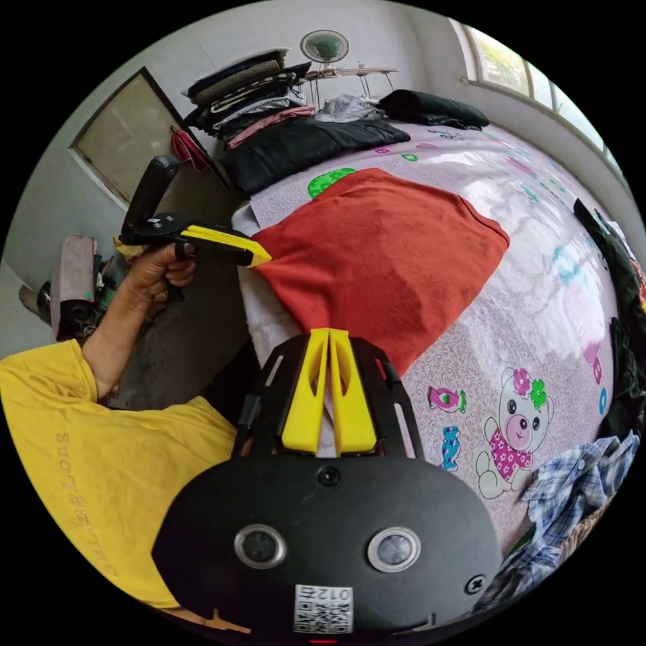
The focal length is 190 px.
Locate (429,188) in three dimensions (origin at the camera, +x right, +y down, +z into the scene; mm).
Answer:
(174, -235, 237)

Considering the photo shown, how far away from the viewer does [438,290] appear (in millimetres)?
180

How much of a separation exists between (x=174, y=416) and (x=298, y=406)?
0.40m

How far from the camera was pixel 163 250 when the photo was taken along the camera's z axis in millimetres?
157

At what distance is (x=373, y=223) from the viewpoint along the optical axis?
22.3 cm

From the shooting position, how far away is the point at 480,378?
0.522 ft

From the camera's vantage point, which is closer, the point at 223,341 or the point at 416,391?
the point at 416,391

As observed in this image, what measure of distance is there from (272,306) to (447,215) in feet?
0.95

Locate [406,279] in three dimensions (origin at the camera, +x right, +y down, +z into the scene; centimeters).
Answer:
(8.8, -5.4, 19.0)

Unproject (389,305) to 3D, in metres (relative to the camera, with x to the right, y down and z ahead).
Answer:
(0.067, -0.025, 0.188)

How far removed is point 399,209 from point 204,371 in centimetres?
149.4

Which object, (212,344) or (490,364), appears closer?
(490,364)

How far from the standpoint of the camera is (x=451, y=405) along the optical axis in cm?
15.8

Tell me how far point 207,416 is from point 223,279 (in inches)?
57.78

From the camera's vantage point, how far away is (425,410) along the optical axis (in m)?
0.16

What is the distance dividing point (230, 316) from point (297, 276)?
4.270ft

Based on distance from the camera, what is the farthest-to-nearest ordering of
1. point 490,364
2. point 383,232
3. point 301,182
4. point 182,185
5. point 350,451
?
point 182,185
point 301,182
point 383,232
point 490,364
point 350,451

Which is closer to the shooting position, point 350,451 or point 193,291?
point 350,451

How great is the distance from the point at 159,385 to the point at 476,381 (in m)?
2.06

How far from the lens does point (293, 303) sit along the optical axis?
0.22 m

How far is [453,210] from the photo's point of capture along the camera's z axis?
0.22 m

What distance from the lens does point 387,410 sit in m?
0.07

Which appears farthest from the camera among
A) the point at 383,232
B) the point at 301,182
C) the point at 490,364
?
the point at 301,182
